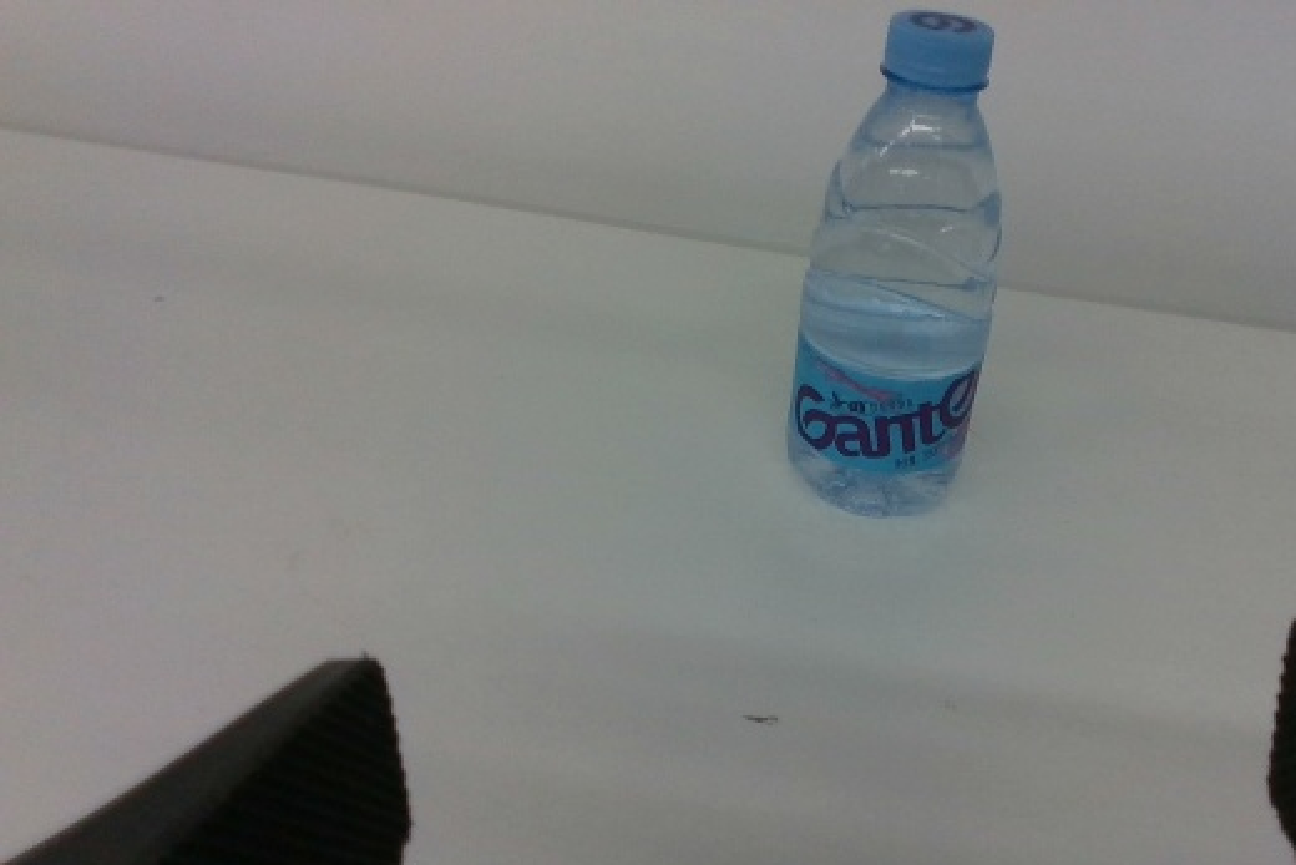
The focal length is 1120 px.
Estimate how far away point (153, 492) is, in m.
0.369
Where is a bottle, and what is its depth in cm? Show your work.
Pixel: (900, 282)
Edges: (810, 250), (993, 276)
Apparent size = √((993 − 810)² + (276 − 250)²) = 185 px
Actual size ≈ 5.8 cm
Depth = focal length × actual size ÷ apparent size = 1120 × 5.8 ÷ 185 = 35.1 cm
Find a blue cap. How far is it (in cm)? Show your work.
Pixel: (938, 41)
Edges: (889, 42), (989, 59)
Apparent size = √((989 − 889)² + (59 − 42)²) = 101 px
Actual size ≈ 2.8 cm
Depth = focal length × actual size ÷ apparent size = 1120 × 2.8 ÷ 101 = 31.0 cm
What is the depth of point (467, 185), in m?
0.629
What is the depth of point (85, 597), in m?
0.327
